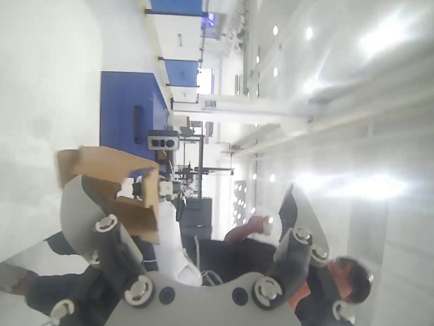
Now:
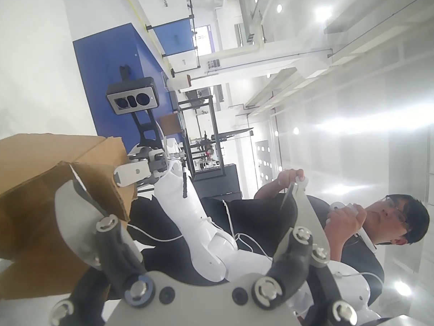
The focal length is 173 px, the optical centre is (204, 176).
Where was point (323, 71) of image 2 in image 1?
[303, 133]
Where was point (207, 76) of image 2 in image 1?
[202, 112]
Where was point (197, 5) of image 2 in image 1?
[208, 50]
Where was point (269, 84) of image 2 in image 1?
[255, 132]
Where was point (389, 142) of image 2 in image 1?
[350, 205]
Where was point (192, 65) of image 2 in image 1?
[191, 100]
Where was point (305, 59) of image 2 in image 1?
[289, 120]
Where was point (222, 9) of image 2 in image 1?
[228, 60]
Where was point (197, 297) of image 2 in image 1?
on the gripper
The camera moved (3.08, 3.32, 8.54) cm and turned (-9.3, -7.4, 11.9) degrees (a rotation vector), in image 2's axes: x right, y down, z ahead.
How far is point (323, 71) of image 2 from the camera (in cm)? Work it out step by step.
In image 1: (303, 133)
Lens distortion: too large to triangulate
Depth by eye ≈ 485.2 cm
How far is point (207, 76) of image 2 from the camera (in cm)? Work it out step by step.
In image 1: (202, 112)
Lens distortion: small
With the camera's turn undone = (202, 112) rotated by (9.3, 7.4, -11.9) degrees = (208, 77)
Parallax in x = 208 − 207 = 1 px, too small to triangulate
Depth by eye ≈ 576.8 cm
